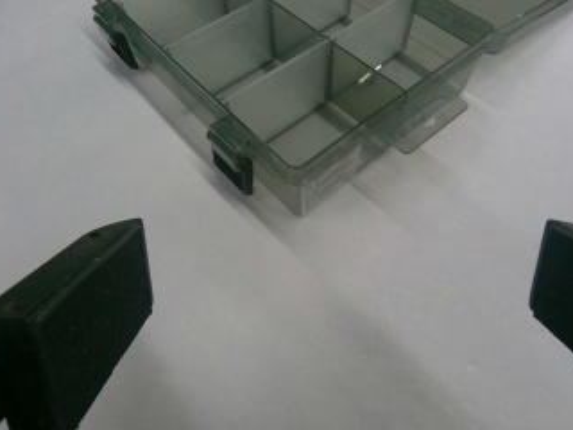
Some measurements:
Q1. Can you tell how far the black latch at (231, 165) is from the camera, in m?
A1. 0.173 m

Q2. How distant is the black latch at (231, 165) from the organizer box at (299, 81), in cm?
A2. 5.5 cm

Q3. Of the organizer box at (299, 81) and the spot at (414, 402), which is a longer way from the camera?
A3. The organizer box at (299, 81)

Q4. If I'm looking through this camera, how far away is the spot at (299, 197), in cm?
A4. 16.3 cm

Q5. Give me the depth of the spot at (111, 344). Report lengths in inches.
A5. 3.0 in

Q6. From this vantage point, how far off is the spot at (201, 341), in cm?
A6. 16.0 cm

